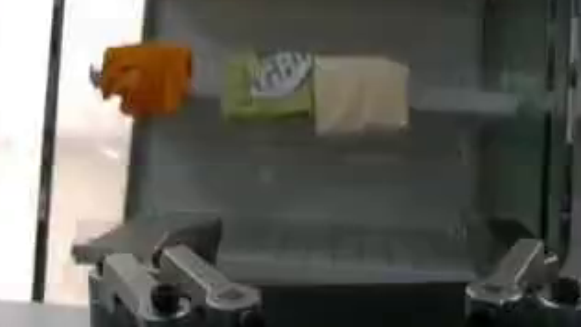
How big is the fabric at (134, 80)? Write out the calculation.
Real size ≈ 18.6 cm
Edge pixels: (100, 80), (190, 80)
Size in pixels = 190 - 100 = 90 px
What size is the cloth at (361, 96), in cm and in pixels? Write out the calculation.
Real size ≈ 18.5 cm
Edge pixels: (315, 96), (407, 96)
Size in pixels = 407 - 315 = 92 px
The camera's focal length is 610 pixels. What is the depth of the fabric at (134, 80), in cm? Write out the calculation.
Distance = focal length × real size / size in pixels = 610 × 18.6 / 90 = 126.1 cm
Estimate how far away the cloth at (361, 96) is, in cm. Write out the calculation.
Distance = focal length × real size / size in pixels = 610 × 18.5 / 92 = 122.7 cm
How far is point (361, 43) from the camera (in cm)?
163.2
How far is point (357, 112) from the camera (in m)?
1.225
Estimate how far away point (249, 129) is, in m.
1.605
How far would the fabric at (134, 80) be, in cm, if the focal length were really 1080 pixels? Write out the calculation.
Distance = focal length × real size / size in pixels = 1080 × 18.6 / 90 = 223.2 cm
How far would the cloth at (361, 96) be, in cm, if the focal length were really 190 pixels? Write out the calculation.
Distance = focal length × real size / size in pixels = 190 × 18.5 / 92 = 38.2 cm
